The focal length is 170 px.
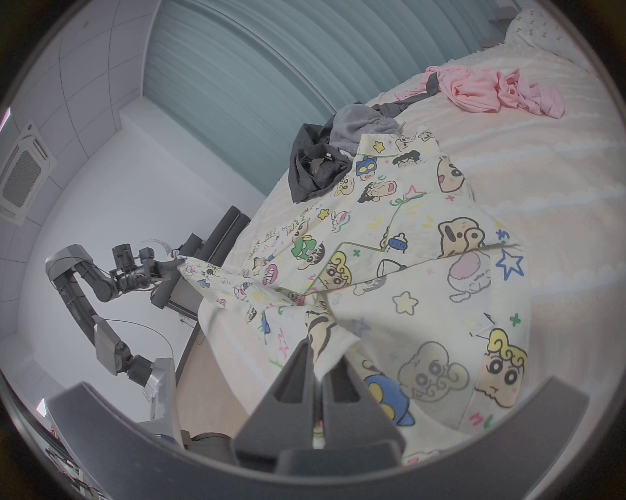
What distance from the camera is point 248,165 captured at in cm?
213.3

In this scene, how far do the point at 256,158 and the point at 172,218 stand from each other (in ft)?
4.539

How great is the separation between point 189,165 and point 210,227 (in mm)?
920

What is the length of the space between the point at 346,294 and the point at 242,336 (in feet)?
0.724

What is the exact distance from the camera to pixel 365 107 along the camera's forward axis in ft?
1.143

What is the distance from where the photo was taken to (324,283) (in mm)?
189

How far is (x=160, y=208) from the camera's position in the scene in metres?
1.727

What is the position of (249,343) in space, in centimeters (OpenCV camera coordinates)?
(-10.4, 15.4, 24.9)

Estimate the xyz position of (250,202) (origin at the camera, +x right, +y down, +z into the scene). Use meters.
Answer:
(-0.934, -0.728, 2.420)

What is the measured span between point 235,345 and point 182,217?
2.379m

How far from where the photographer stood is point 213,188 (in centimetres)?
207.3

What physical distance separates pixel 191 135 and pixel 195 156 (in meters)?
0.349

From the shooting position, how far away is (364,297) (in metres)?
0.163

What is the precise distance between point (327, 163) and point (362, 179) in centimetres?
14.4

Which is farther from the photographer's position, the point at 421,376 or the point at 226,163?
the point at 226,163

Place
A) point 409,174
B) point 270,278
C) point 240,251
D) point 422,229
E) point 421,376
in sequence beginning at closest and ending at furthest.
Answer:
1. point 421,376
2. point 422,229
3. point 409,174
4. point 270,278
5. point 240,251

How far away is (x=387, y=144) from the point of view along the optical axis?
26.2 cm

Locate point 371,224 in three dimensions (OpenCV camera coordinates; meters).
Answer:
(0.076, -0.033, 0.208)

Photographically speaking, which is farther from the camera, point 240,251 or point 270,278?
point 240,251

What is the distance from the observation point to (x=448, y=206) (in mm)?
121

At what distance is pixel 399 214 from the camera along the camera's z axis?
0.155m

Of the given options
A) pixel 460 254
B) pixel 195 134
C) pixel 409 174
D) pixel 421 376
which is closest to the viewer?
pixel 421 376

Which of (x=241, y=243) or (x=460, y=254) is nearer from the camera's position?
(x=460, y=254)
